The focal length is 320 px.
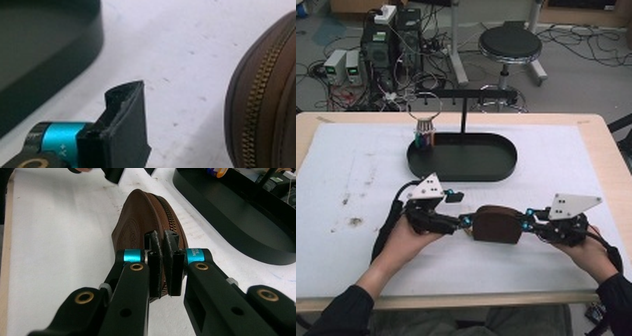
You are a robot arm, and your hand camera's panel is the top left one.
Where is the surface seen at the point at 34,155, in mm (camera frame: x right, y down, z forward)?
(-24, 16, 74)

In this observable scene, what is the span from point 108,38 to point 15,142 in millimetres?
118

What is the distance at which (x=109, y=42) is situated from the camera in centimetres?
27.9

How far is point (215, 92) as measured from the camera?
23.0cm

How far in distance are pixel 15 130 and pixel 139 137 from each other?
134mm

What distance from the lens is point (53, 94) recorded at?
22.6cm

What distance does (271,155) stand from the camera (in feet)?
0.405

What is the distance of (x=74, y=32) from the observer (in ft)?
0.936

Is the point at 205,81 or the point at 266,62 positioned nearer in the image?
the point at 266,62

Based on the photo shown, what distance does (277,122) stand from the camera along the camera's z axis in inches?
4.22

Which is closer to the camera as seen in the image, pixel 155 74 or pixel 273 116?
pixel 273 116

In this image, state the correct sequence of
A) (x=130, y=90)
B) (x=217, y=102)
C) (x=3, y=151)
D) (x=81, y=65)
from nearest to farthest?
(x=130, y=90) < (x=3, y=151) < (x=217, y=102) < (x=81, y=65)

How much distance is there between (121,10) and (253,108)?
0.230 meters

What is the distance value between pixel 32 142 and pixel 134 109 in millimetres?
27

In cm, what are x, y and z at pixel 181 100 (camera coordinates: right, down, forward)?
(2.4, 1.2, 22.3)

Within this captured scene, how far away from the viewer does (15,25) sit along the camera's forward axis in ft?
0.972

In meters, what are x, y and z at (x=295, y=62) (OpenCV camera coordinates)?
(0.054, -0.008, 0.112)

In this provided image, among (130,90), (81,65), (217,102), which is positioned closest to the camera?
(130,90)

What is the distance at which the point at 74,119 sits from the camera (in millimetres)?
211

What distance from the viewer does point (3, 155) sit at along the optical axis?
19.1 cm

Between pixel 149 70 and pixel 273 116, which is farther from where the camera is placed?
pixel 149 70

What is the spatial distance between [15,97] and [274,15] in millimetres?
253

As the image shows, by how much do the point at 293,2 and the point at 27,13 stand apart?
27.3 cm
